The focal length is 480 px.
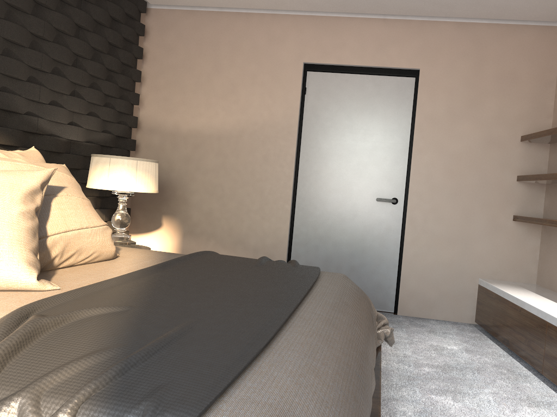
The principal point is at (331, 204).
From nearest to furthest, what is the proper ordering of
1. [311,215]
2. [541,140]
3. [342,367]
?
[342,367]
[541,140]
[311,215]

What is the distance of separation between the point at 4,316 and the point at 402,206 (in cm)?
331

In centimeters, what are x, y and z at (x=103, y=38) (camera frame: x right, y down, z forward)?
(-169, -123, 356)

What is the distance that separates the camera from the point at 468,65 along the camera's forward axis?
3971 mm

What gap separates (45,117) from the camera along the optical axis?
308 centimetres

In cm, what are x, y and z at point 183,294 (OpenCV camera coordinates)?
(-46, 28, 150)

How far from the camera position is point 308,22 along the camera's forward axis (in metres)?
4.13

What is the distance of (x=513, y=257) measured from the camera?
3.95 metres

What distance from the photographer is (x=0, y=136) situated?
271 cm

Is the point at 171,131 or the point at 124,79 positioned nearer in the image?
the point at 124,79

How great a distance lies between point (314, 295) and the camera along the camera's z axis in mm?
1844

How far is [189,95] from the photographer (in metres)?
4.27

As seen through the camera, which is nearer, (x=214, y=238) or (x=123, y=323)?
(x=123, y=323)

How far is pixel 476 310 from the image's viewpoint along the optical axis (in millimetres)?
3982

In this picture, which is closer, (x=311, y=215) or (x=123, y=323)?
(x=123, y=323)

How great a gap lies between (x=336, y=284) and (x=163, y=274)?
0.77 metres

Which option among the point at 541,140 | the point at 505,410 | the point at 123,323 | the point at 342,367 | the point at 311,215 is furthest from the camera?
the point at 311,215

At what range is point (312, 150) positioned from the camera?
4197 millimetres

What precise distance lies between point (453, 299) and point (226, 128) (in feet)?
8.05

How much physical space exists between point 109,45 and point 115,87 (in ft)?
1.04

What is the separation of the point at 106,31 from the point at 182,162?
1.20 meters

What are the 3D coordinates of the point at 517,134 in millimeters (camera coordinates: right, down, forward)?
(1527, -571, 3929)

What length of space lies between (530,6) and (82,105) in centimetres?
334
